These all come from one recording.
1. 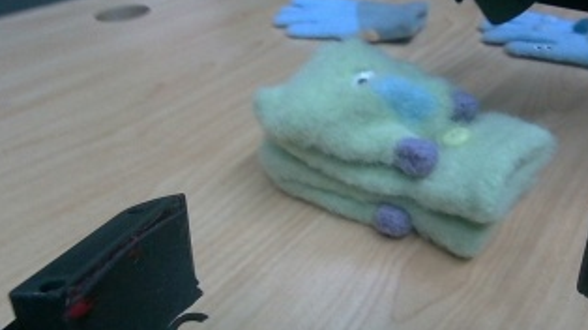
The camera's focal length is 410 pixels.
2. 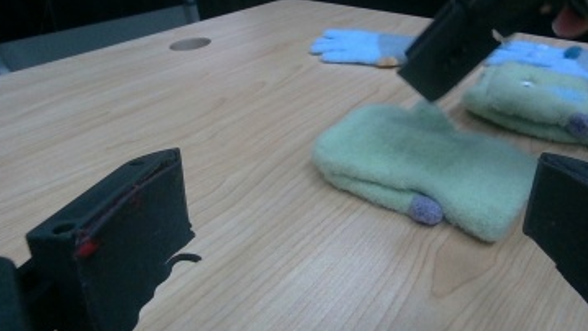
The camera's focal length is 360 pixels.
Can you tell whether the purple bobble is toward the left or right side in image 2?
Right.
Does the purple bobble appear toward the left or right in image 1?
Right.
